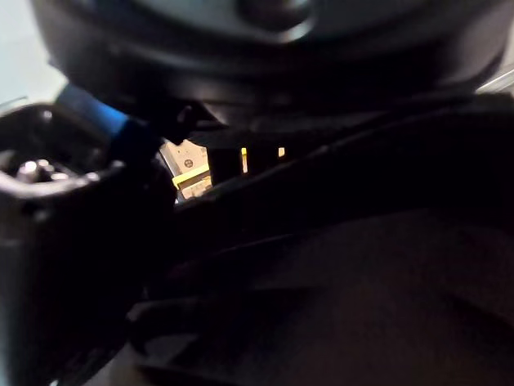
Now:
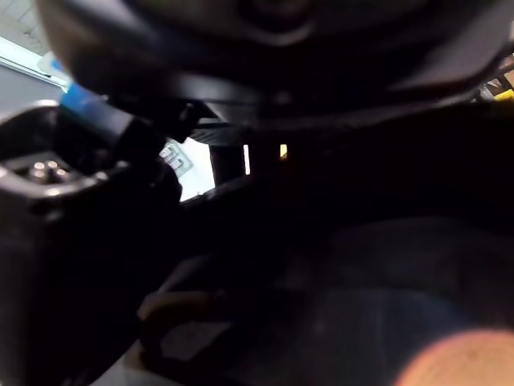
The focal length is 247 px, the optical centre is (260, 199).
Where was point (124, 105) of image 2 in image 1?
on the gripper
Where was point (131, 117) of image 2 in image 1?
on the gripper
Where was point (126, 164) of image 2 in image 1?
on the gripper
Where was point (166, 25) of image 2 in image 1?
on the gripper
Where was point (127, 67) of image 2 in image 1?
on the gripper
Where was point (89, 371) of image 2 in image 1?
on the gripper
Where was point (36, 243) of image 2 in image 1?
on the gripper
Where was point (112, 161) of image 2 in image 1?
on the gripper
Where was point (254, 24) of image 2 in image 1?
on the gripper
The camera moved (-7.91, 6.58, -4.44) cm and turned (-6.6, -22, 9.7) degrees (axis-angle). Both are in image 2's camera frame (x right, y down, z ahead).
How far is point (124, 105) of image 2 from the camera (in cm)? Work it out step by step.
Same point in image 1: it moves with the camera, so can't triangulate
Depth ≈ 5.7 cm
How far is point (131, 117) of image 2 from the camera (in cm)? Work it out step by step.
Same point in image 1: it moves with the camera, so can't triangulate
Depth ≈ 5.5 cm
